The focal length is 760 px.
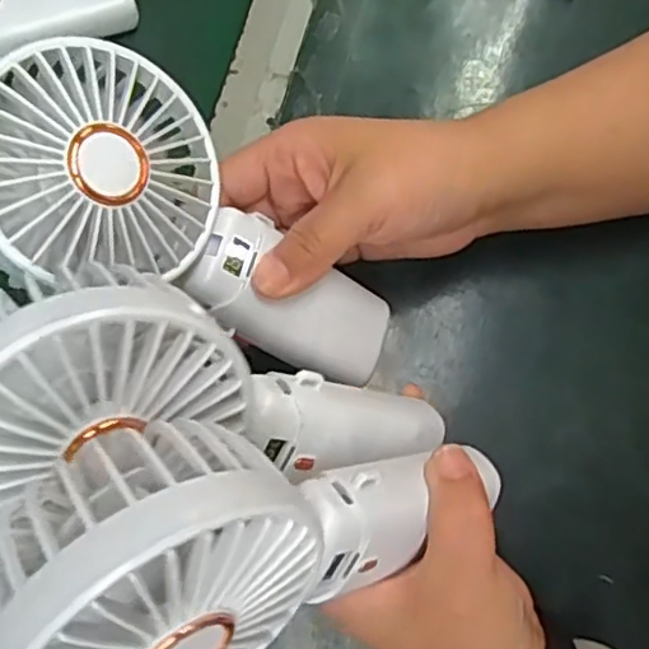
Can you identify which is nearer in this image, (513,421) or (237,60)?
(513,421)

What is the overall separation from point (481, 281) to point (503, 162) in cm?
8.7

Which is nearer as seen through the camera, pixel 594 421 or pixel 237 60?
pixel 594 421

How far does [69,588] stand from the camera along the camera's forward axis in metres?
0.161

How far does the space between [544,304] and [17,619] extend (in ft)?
0.939

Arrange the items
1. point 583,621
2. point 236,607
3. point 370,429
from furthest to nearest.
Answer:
point 583,621
point 370,429
point 236,607

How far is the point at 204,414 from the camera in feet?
0.725

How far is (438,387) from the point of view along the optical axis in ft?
1.201

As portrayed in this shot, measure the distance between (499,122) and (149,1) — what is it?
0.225 metres

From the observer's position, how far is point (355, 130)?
0.972 feet

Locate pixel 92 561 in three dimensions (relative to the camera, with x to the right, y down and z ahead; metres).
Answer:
(-0.048, 0.049, 0.162)

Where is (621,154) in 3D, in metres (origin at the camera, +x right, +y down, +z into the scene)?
(0.124, -0.071, 0.314)

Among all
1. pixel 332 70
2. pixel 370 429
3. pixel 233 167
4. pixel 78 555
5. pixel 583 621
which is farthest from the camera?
pixel 332 70

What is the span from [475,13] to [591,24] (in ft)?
0.237

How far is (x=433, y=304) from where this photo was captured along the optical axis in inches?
14.73

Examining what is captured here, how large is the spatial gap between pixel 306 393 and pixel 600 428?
174 millimetres

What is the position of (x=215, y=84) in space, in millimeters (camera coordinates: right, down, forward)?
(-62, -138, 434)

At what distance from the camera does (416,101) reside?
39.8 centimetres

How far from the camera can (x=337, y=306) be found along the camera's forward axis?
12.60 inches

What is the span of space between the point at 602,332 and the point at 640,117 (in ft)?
0.367

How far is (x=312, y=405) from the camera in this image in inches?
10.31

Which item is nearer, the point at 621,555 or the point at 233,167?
the point at 233,167

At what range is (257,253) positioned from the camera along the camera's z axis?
29.8 centimetres
